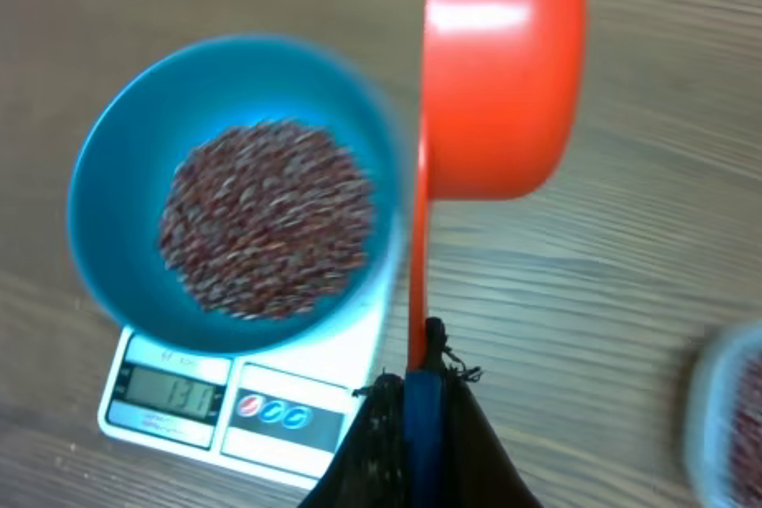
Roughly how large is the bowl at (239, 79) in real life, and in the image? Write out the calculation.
True size ≈ 16.6 cm
Edges: (80, 271), (388, 117)
Apparent size = √((388 − 80)² + (271 − 117)²) = 344 px
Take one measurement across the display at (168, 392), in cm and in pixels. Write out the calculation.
True size ≈ 5.1 cm
Edges: (129, 382), (210, 403)
Apparent size = √((210 − 129)² + (403 − 382)²) = 84 px
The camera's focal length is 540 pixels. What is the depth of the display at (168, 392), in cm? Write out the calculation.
Distance = focal length × true size / apparent size = 540 × 5.1 / 84 = 32.8 cm
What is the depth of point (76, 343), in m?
0.343
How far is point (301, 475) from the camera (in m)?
0.311
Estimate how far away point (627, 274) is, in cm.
35.9
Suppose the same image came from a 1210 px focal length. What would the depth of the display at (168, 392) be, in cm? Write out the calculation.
Distance = focal length × true size / apparent size = 1210 × 5.1 / 84 = 73.5 cm
